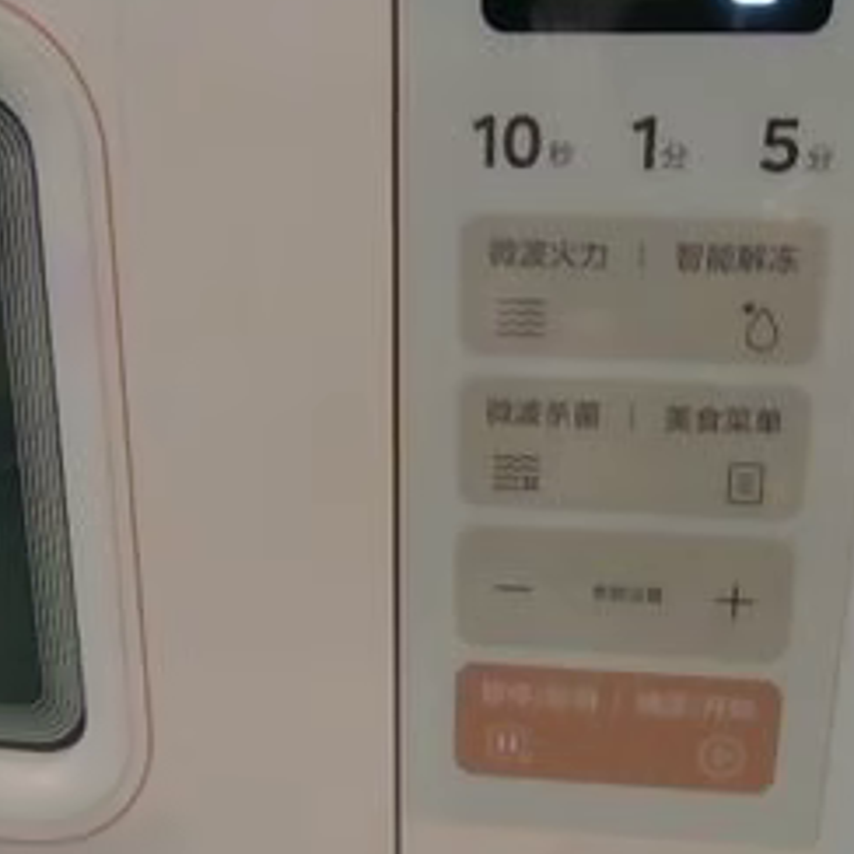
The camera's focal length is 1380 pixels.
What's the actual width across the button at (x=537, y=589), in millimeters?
approximately 22 mm
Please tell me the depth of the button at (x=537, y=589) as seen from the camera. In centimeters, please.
approximately 24.4 cm
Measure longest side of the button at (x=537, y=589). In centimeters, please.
approximately 5.7 cm
